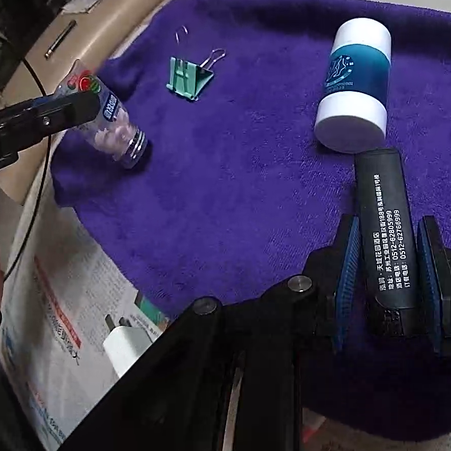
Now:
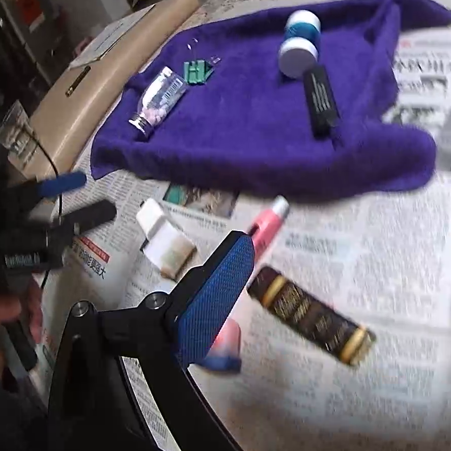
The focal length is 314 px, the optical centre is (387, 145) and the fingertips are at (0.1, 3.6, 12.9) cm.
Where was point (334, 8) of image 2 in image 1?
[420, 24]
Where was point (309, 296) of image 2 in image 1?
out of view
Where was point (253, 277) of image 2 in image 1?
out of view
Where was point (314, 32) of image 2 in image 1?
[381, 67]
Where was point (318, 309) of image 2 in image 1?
out of view
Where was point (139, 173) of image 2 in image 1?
[101, 244]
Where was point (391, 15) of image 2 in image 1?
out of view
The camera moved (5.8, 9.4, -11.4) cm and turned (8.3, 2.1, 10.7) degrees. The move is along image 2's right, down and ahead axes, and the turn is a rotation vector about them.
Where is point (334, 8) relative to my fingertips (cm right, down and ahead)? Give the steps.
Match in image 1: (420, 24)
Lens distortion: too large to triangulate
Depth: about 30.9 cm
Right of the camera: about -5.7 cm
Down from the camera: about -14.6 cm
From the fingertips = (right, down, depth) - fingertips = (-5.7, -14.6, 30.9) - (0.1, 3.6, 12.9) = (-5.8, -18.2, 18.0) cm
Would the fingertips close on that exact spot? no
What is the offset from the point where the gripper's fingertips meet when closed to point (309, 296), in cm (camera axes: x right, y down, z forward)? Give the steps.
Match in image 1: out of view, so can't triangulate
Depth: about 15.2 cm
Right of the camera: about -4.2 cm
Down from the camera: about 8.2 cm
From the fingertips = (right, down, depth) - fingertips = (-4.2, 8.2, 15.2) - (0.1, 3.6, 12.9) = (-4.3, 4.6, 2.3) cm
Would the fingertips close on that exact spot? no
